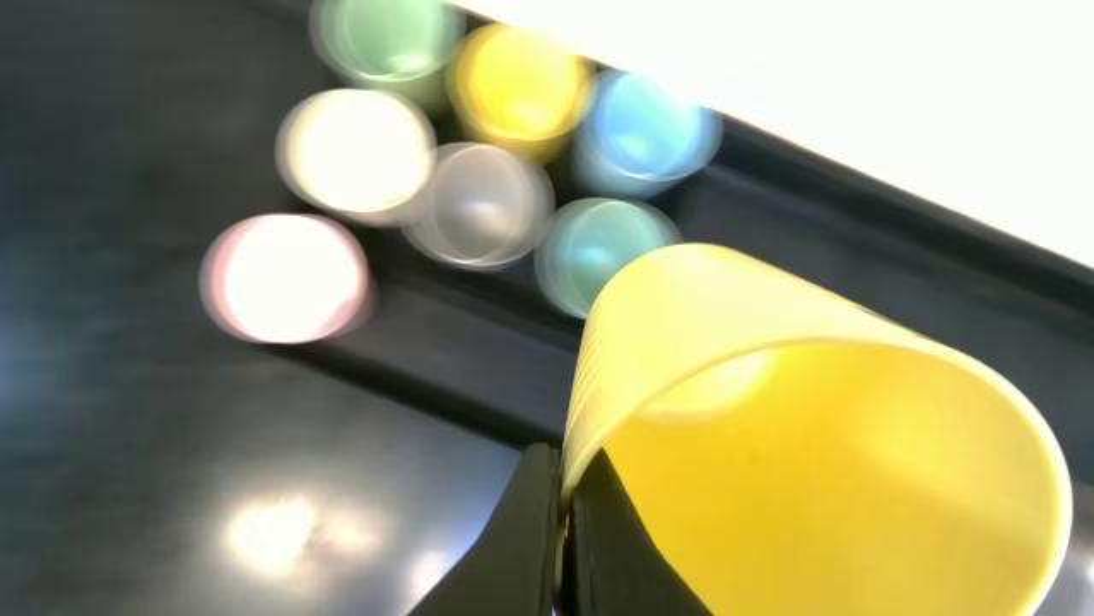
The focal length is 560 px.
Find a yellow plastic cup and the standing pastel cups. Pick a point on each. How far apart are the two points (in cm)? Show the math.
Yellow plastic cup: at (804, 447), depth ~ 14.5 cm
Standing pastel cups: at (484, 202), depth ~ 34.1 cm
Difference in the image plane ~ 14.4 cm
Depth difference = 34.1 - 14.5 = 19.6 cm
Distance = sqrt(difference in the image plane**2 + depth difference**2) = sqrt(14.4**2 + 19.6**2) = 24.3 cm
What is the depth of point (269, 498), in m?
0.38
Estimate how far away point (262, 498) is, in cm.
38.3
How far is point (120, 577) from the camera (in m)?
0.37
